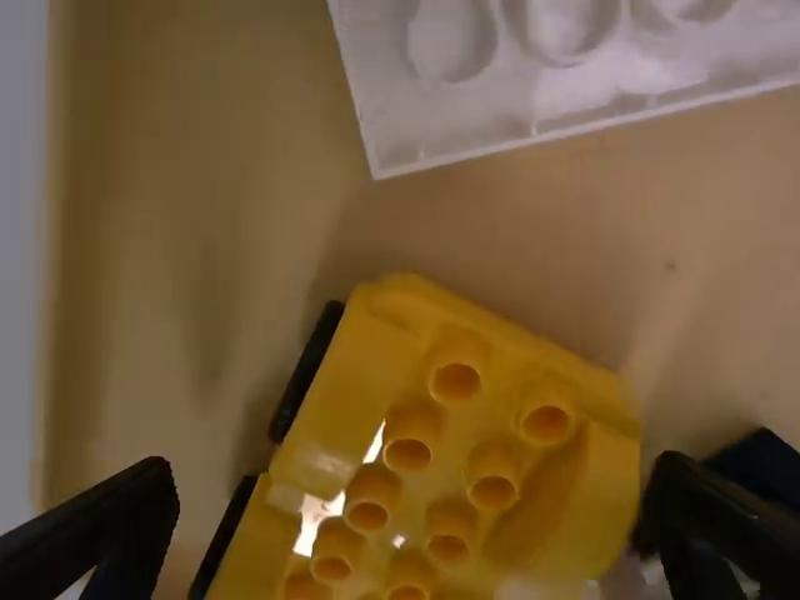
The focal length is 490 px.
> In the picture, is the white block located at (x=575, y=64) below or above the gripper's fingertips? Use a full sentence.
In the picture, the white block located at (x=575, y=64) is above the gripper's fingertips.
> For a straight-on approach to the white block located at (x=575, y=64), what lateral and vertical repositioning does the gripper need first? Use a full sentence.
Relative to where the gripper currently aims, the white block located at (x=575, y=64) lies 2.3 cm to the right and 7.3 cm up.
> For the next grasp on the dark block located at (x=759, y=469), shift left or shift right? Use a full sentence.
From the hand's current position, the dark block located at (x=759, y=469) is to the right.
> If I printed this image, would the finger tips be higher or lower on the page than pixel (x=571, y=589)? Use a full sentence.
The finger tips are higher in the image.
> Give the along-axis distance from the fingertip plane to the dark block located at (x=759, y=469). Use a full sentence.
Moving straight along its axis, the tool tip reaches the level of the dark block located at (x=759, y=469) after 0.6 cm.
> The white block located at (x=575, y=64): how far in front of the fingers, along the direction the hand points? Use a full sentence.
The approach depth from the fingertips to the white block located at (x=575, y=64) is about 0.6 cm.
